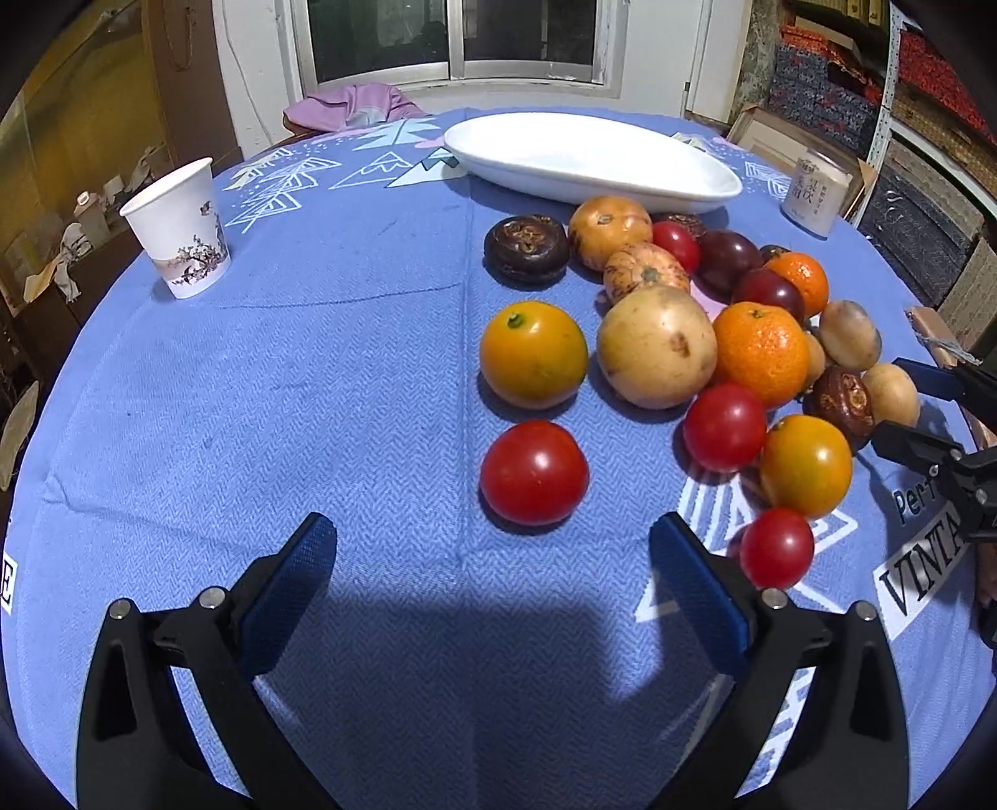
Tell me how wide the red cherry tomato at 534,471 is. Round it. Around 3 centimeters, I'd say.
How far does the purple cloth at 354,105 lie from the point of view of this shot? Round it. Roughly 75 centimeters.
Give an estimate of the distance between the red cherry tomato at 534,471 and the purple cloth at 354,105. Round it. Estimated: 113 centimeters.
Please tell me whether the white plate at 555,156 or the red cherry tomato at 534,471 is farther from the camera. The white plate, I'd say.
